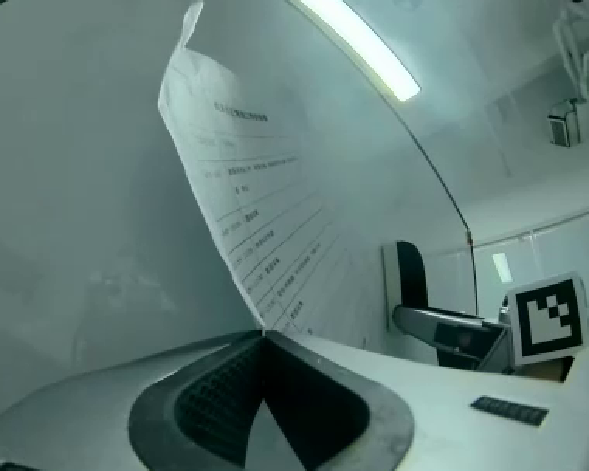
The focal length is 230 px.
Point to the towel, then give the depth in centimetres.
I don't see any towel in this image.
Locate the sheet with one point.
(x=245, y=197)
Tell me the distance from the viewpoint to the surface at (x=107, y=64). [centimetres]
about 9.7 cm
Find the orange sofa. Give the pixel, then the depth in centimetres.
There isn't an orange sofa in this view.
